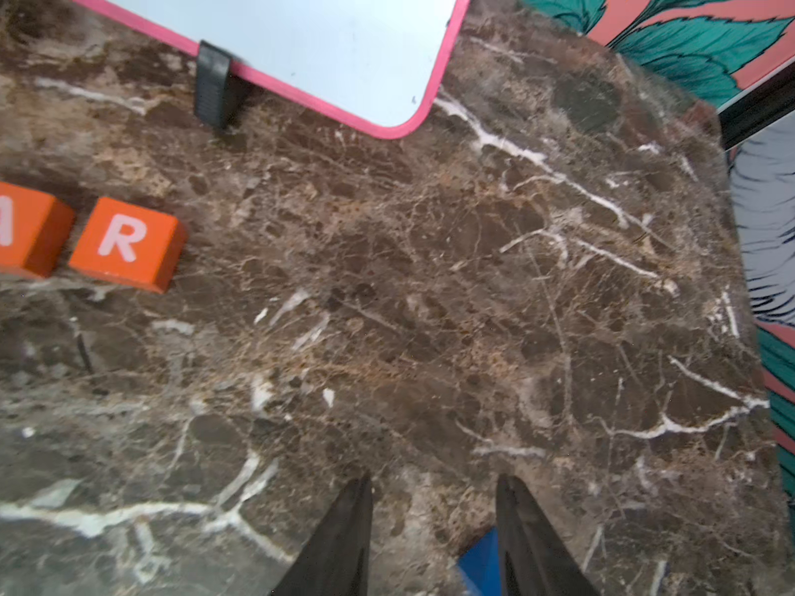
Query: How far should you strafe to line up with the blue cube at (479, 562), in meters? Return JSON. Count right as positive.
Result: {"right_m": 0.025}
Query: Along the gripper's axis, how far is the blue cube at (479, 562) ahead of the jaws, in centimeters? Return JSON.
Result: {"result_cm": 3.7}
